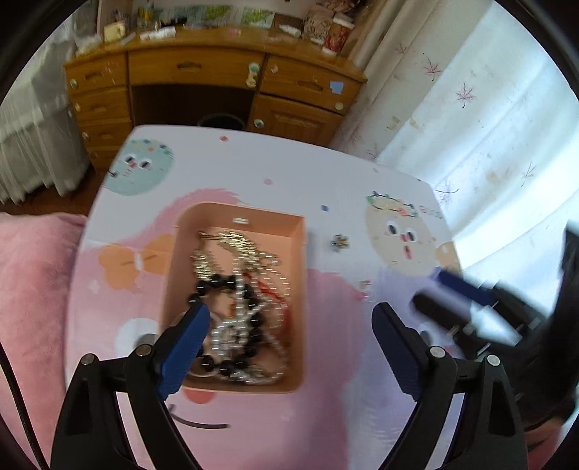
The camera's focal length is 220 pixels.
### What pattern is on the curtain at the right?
Scattered small star-like shapes

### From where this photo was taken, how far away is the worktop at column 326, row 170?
~36.3 centimeters

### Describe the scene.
A brown tray full of beaded jewellery sits on a table with a colourful, pastel-patterned surface, with a couple of small items lying beside it. Black gripper parts reach in from the bottom and right. Behind the table are a wooden desk with drawers and pale curtains.

